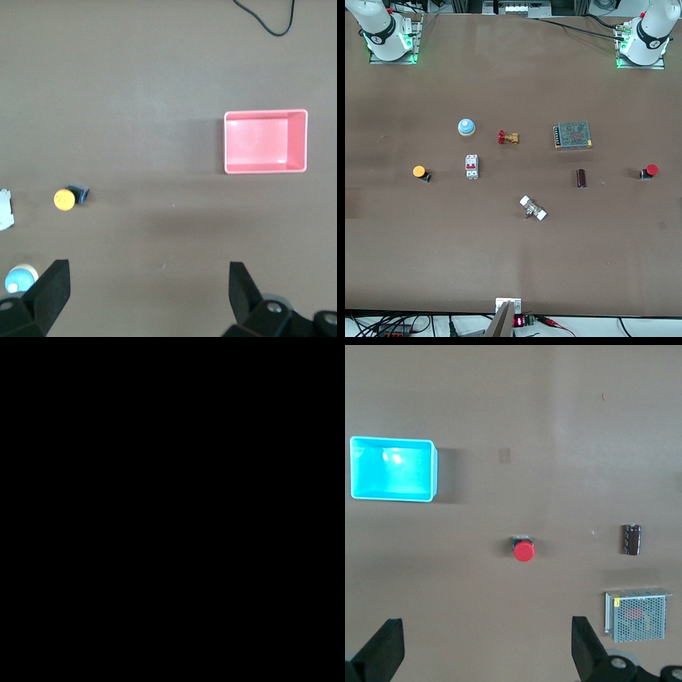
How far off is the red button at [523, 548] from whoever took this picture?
52.9 cm.

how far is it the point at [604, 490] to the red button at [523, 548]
21.6 cm.

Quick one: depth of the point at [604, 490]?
60.0 cm.

